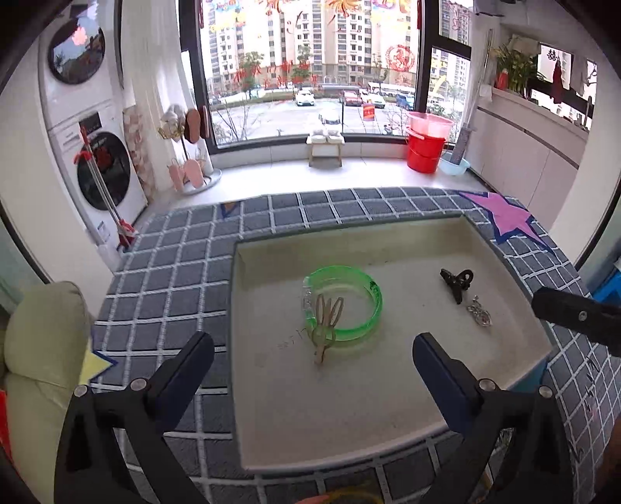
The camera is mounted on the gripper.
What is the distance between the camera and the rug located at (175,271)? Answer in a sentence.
The rug located at (175,271) has a depth from the camera of 25.8 centimetres.
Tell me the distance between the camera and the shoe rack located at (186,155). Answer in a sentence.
Seen from the camera, the shoe rack located at (186,155) lies at a depth of 144.1 centimetres.
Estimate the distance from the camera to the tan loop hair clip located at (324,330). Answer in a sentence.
The distance between the lens and the tan loop hair clip located at (324,330) is 18.3 centimetres.
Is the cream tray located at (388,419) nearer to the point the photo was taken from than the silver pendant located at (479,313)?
yes
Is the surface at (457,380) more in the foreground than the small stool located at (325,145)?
yes
